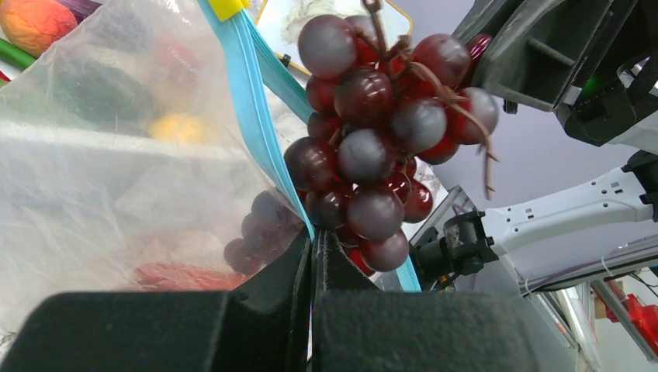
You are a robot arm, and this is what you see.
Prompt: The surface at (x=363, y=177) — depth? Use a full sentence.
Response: The camera sees the surface at (x=363, y=177) at a depth of 121 mm.

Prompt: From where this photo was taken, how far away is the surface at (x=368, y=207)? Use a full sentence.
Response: From where the picture was taken, the surface at (x=368, y=207) is about 122 mm away.

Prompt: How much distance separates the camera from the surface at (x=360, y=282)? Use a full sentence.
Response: Along the camera's viewing axis, the surface at (x=360, y=282) is 84 mm out.

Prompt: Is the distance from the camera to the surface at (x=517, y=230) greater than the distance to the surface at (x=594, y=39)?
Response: yes

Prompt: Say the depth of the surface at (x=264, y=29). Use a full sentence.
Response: The surface at (x=264, y=29) appears at a camera distance of 597 mm.

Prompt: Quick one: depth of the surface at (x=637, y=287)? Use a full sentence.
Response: Relative to the camera, the surface at (x=637, y=287) sits at a depth of 1254 mm.

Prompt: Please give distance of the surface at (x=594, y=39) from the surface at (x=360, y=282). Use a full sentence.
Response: The surface at (x=594, y=39) and the surface at (x=360, y=282) sit about 172 mm from each other.

